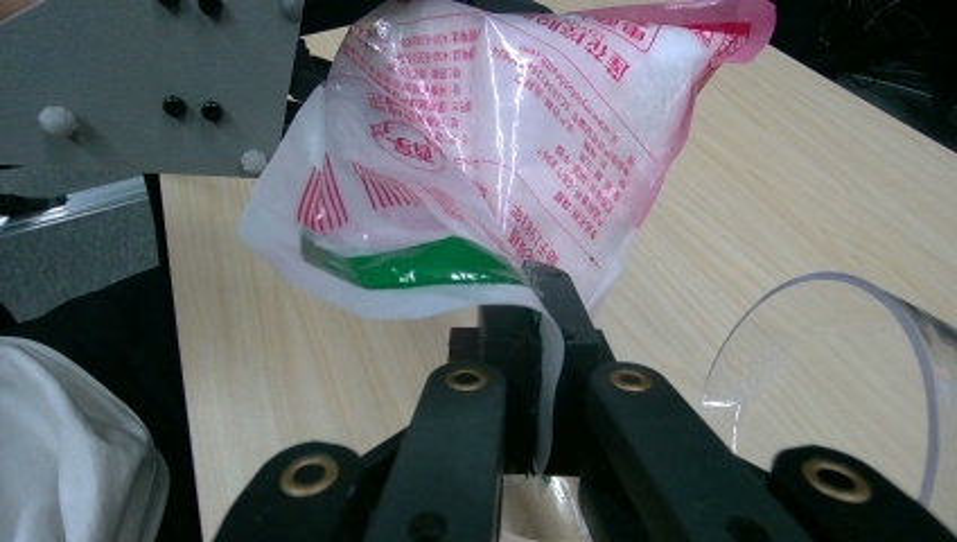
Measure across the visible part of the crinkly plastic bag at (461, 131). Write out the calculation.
True size ≈ 10.1 cm
Endpoints: (334, 64), (637, 224)
Size in pixels = √((637 - 334)² + (224 - 64)²) = 343 px
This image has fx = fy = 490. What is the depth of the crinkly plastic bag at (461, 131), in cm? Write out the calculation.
Distance = focal length × true size / size in pixels = 490 × 10.1 / 343 = 14.4 cm
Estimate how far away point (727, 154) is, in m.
0.40
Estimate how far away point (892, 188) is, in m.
0.38
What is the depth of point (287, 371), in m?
0.29
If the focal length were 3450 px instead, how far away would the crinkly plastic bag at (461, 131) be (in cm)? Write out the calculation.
Distance = focal length × true size / size in pixels = 3450 × 10.1 / 343 = 101.6 cm
